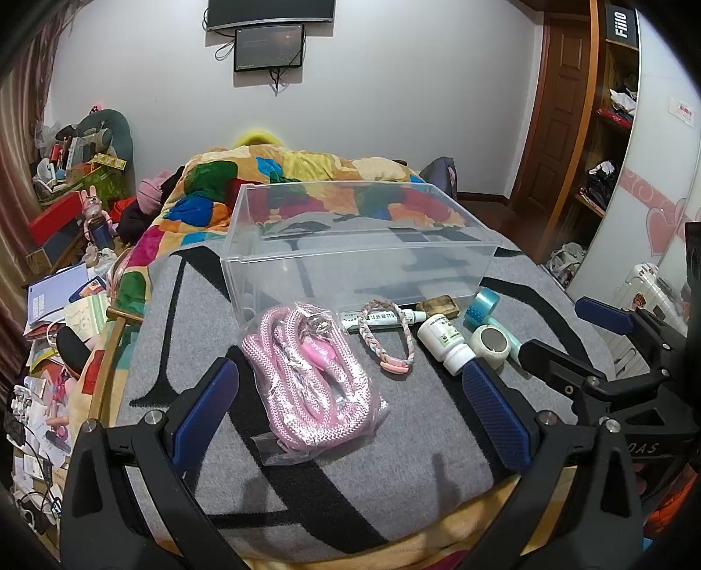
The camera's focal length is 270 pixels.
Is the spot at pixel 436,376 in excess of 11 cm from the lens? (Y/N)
Y
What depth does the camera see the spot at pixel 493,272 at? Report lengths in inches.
roughly 12.7 in
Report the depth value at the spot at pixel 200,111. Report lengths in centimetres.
roughly 119.8 cm
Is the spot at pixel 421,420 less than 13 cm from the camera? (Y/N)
N
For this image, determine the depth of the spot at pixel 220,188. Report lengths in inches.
roughly 25.3 in
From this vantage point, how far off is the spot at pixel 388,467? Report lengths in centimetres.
roughly 14.4 cm
